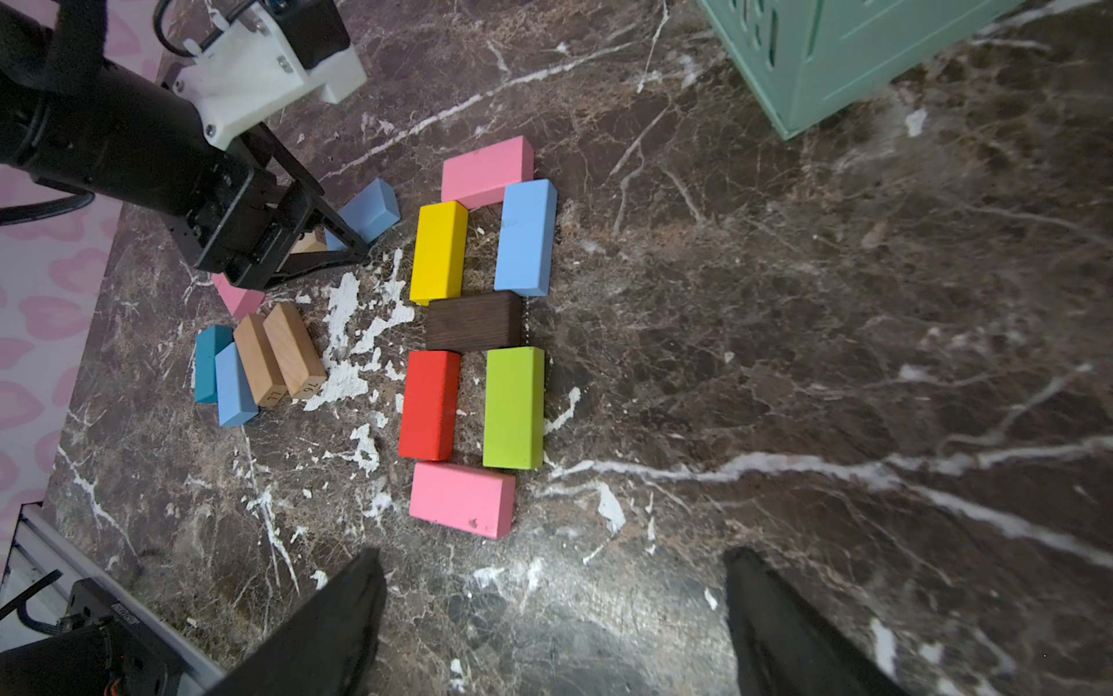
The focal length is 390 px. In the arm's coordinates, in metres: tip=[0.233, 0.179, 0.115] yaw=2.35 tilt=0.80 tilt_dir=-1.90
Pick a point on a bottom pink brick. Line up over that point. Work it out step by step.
Bottom pink brick: pixel (462, 497)
Where the gripper would land: (646, 512)
Error right in the image ≈ -0.097 m
Error up in the image ≈ 0.003 m
Image right, in the arm's axes = (cos(yaw), sin(yaw)) = (cos(2.35), sin(2.35)) = (-0.703, 0.711)
Image up, in the arm's axes = (-sin(yaw), cos(yaw)) = (-0.711, -0.703)
Move = error right * image right + error up * image up = -0.097 * (-0.703, 0.711) + 0.003 * (-0.711, -0.703) = (0.066, -0.071) m
Target = tip + move = (0.233, 0.179) + (0.066, -0.071) = (0.299, 0.108) m
Length of the move = sqrt(0.066^2 + (-0.071)^2) = 0.097 m
Lined up before the move (within 0.02 m)? 0.097 >= 0.02, so no
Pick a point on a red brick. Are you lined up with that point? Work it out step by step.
Red brick: pixel (430, 404)
Where the gripper would land: (646, 512)
Error right in the image ≈ -0.121 m
Error up in the image ≈ 0.051 m
Image right, in the arm's axes = (cos(yaw), sin(yaw)) = (cos(2.35), sin(2.35)) = (-0.703, 0.711)
Image up, in the arm's axes = (-sin(yaw), cos(yaw)) = (-0.711, -0.703)
Move = error right * image right + error up * image up = -0.121 * (-0.703, 0.711) + 0.051 * (-0.711, -0.703) = (0.049, -0.122) m
Target = tip + move = (0.233, 0.179) + (0.049, -0.122) = (0.282, 0.057) m
Length of the move = sqrt(0.049^2 + (-0.122)^2) = 0.131 m
Lined up (within 0.02 m)? 0.131 >= 0.02, so no
